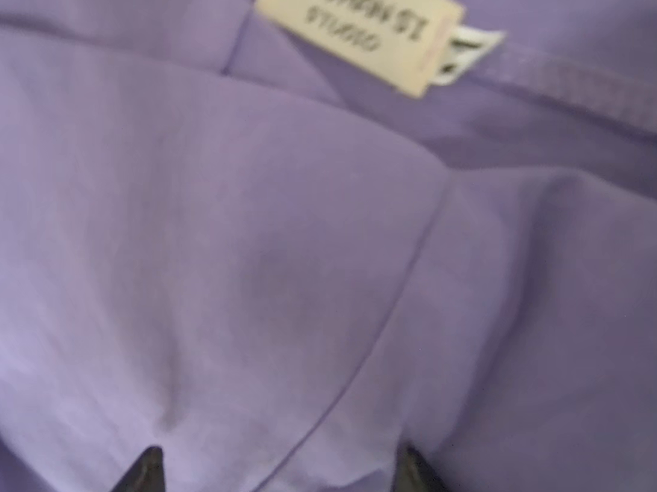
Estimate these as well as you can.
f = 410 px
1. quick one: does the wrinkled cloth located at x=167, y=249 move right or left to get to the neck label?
Right.
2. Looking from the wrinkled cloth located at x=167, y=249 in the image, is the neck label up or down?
Up.
